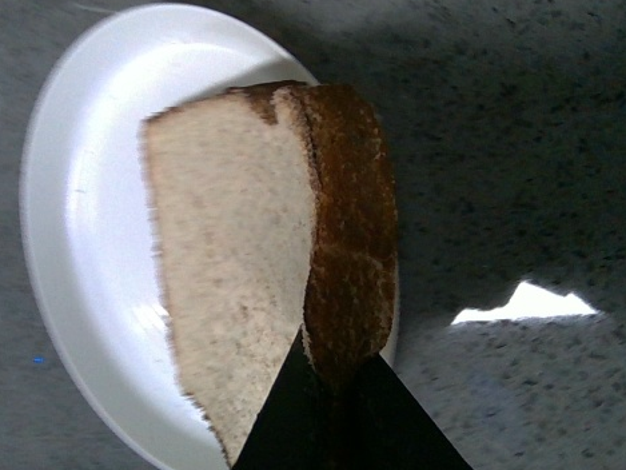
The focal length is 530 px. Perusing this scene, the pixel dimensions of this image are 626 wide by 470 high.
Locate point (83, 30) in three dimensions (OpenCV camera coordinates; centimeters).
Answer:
(-10.3, -9.2, 22.7)

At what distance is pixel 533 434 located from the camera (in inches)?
6.38

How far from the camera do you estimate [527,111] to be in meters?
0.145

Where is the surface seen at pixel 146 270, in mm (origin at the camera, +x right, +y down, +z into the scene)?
(-75, 16, 233)

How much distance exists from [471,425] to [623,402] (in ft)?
0.140

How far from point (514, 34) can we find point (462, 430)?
0.119 m

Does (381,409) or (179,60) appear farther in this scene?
(179,60)

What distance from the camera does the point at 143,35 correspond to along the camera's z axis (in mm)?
188

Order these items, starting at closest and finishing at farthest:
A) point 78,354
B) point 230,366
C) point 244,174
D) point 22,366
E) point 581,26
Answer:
point 581,26, point 244,174, point 230,366, point 78,354, point 22,366

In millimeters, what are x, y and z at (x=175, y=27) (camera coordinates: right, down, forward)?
(-48, -72, 179)

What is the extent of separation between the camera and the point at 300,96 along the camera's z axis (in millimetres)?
96

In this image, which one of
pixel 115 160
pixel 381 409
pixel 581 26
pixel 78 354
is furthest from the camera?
pixel 78 354

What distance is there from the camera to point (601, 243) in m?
0.143

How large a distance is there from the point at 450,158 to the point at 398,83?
2.7 centimetres

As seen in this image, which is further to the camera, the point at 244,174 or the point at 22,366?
the point at 22,366

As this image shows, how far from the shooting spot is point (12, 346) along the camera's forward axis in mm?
315

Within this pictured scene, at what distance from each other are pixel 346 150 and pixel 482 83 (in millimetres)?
75

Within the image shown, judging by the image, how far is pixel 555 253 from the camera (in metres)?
0.149

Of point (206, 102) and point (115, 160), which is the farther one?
point (115, 160)

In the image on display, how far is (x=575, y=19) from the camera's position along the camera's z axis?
13.5 cm

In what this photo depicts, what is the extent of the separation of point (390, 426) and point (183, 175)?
13.3cm

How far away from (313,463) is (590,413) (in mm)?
117

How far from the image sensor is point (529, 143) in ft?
0.481
